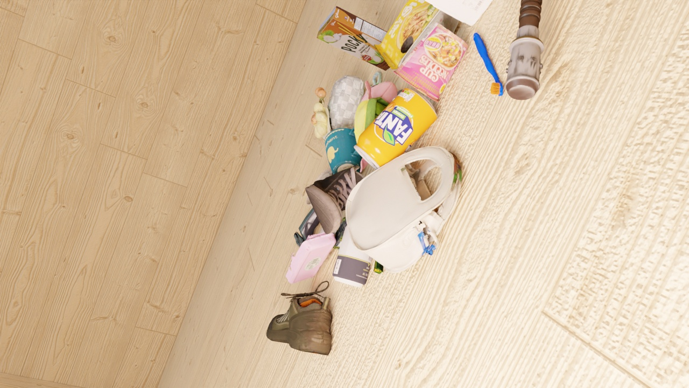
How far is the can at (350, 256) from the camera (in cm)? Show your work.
Opposite edges: (348, 226), (336, 281)
Real size across the view ≈ 10.3 cm
Size in pixels = √((348 − 336)² + (281 − 226)²) = 56 px
Focal length ≈ 490 px
Depth = focal length × real size ÷ size in pixels = 490 × 10.3 ÷ 56 = 90.1 cm
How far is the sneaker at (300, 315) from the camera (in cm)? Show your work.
Opposite edges: (323, 281), (323, 355)
Real size across the view ≈ 15.4 cm
Size in pixels = 355 − 281 = 74 px
Depth = focal length × real size ÷ size in pixels = 490 × 15.4 ÷ 74 = 102.0 cm
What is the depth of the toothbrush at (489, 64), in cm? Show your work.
Opposite edges: (478, 33), (499, 96)
Real size across the view ≈ 10.3 cm
Size in pixels = √((499 − 478)² + (96 − 33)²) = 66 px
Depth = focal length × real size ÷ size in pixels = 490 × 10.3 ÷ 66 = 76.5 cm
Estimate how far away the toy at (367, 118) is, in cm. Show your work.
Opposite edges: (389, 81), (361, 172)
Real size across the view ≈ 19.5 cm
Size in pixels = √((389 − 361)² + (172 − 81)²) = 95 px
Depth = focal length × real size ÷ size in pixels = 490 × 19.5 ÷ 95 = 100.6 cm
